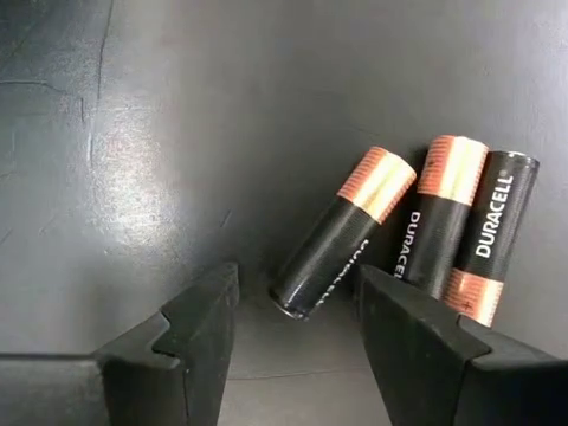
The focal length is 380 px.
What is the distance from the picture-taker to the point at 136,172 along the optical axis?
0.345ft

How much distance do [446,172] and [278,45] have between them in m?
0.057

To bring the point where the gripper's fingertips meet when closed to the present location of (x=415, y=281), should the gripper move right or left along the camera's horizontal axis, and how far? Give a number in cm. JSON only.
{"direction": "right", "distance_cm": 3.2}

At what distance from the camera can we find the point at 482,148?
0.344 ft

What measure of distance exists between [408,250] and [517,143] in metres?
0.047

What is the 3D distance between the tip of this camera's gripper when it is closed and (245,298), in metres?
0.015

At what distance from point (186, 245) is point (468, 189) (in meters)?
0.078

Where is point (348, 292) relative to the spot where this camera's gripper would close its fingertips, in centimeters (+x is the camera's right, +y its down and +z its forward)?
(1.6, 0.3, 0.5)

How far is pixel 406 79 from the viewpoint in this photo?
0.367 ft

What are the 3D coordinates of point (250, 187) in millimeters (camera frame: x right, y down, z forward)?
(-10, -7, 109)

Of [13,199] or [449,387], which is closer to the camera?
[449,387]

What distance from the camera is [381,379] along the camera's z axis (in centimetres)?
8.7

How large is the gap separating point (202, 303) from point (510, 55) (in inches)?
4.36

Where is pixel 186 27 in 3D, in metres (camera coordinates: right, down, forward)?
(-0.027, -0.051, 0.104)

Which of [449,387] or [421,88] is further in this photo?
[421,88]

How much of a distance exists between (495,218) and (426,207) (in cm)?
1.7

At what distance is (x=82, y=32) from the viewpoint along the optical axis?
10.1 centimetres

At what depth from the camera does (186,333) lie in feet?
0.212

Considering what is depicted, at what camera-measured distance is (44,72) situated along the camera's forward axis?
3.97 inches

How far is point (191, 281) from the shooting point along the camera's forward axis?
108mm

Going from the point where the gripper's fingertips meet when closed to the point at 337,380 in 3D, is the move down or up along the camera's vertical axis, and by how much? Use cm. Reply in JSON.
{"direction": "down", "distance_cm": 3.0}

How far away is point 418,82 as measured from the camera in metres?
0.112

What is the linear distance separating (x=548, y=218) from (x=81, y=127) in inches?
5.45

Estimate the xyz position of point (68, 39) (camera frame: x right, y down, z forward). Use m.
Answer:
(-0.059, -0.048, 0.101)

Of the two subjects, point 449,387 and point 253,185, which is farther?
point 253,185
